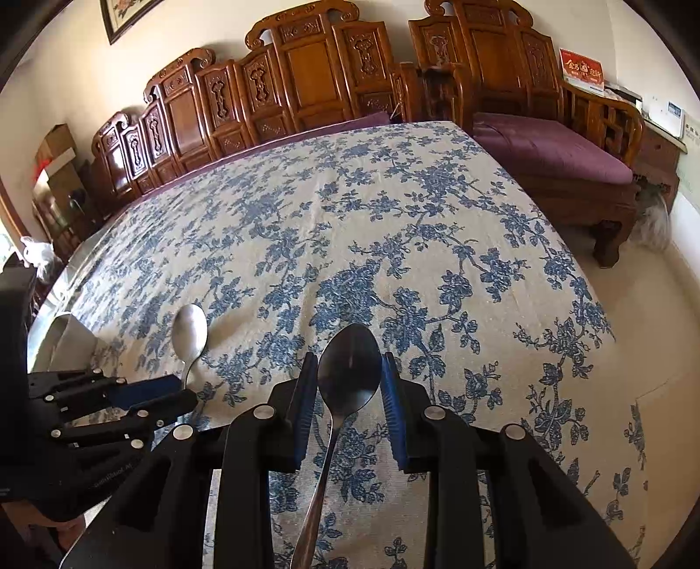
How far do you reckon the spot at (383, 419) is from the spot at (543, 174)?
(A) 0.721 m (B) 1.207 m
(A) 0.721 m
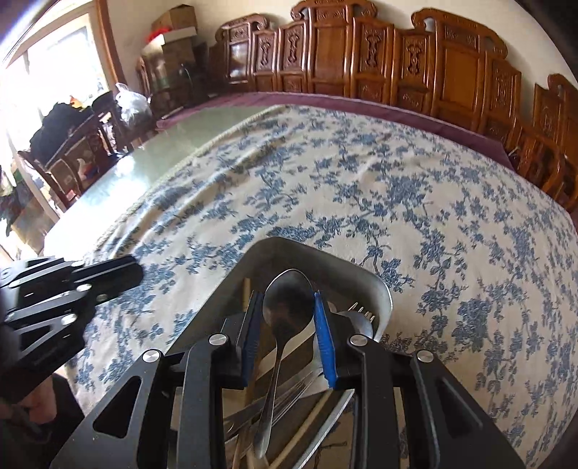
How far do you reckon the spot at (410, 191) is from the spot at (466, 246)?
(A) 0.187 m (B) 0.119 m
(B) 0.119 m
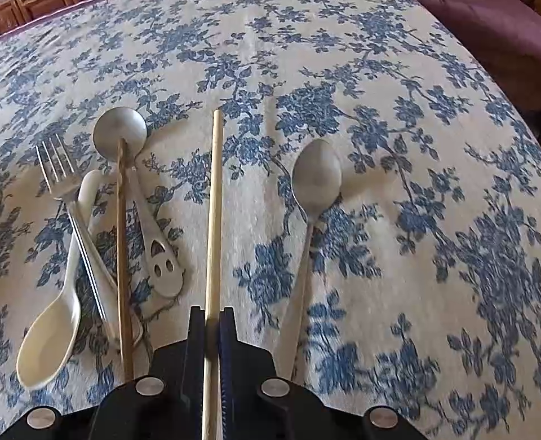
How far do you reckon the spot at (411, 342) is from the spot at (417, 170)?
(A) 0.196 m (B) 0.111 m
(B) 0.111 m
